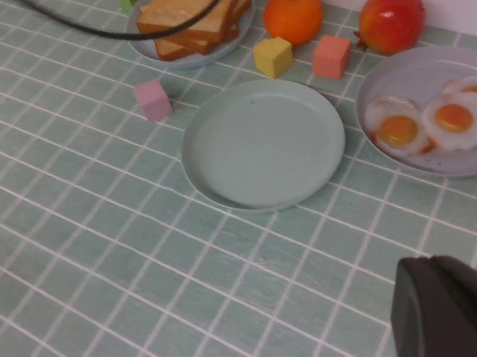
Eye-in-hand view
The pale blue plate at [264, 140] — how wide is it in reality, in inches? Answer: 7.3
Need the closer of the toast slice at [177, 3] and the pale blue plate at [264, 140] to the camera. Answer: pale blue plate
